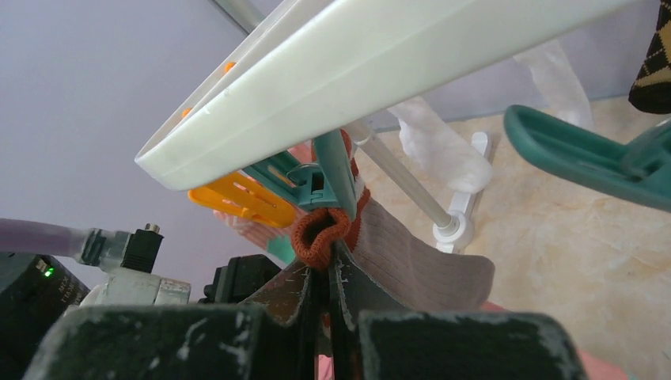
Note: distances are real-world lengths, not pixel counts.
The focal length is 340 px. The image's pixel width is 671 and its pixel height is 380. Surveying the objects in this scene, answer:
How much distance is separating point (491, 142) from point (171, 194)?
0.580 meters

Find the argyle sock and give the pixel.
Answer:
[653, 71]

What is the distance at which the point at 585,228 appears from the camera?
1.406 ft

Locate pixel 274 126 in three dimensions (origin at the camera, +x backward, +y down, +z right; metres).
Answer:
(-0.095, -0.018, -0.017)

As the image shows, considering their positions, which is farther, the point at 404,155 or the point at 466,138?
the point at 404,155

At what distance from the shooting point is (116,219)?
570 millimetres

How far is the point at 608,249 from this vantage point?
402 mm

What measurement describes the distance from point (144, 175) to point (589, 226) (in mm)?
681

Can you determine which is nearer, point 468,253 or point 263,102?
point 263,102

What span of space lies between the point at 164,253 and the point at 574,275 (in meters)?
0.638

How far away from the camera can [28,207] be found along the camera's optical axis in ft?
1.633

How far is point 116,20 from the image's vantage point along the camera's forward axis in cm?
56.1

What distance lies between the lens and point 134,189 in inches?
23.05

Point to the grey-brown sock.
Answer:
(411, 260)

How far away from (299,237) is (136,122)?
1.926 feet

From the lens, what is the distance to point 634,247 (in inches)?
15.22

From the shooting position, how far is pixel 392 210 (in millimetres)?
669

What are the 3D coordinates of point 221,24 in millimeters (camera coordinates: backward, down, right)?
(-673, -331, -227)

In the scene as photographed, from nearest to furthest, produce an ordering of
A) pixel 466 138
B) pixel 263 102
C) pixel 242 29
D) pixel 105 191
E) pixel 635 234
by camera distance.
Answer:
pixel 263 102 → pixel 635 234 → pixel 105 191 → pixel 466 138 → pixel 242 29
